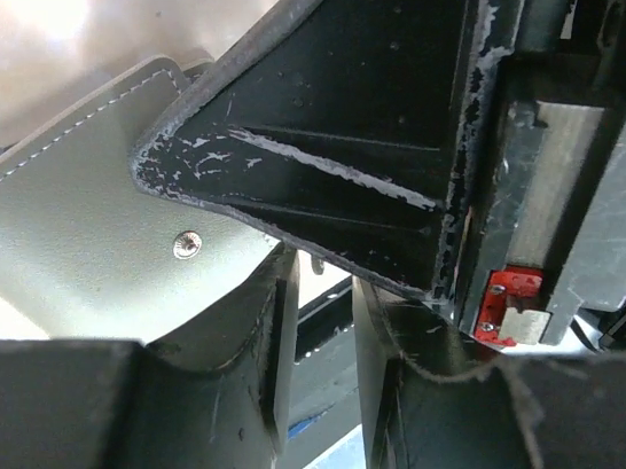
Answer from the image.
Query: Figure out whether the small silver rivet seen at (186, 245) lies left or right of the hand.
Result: left
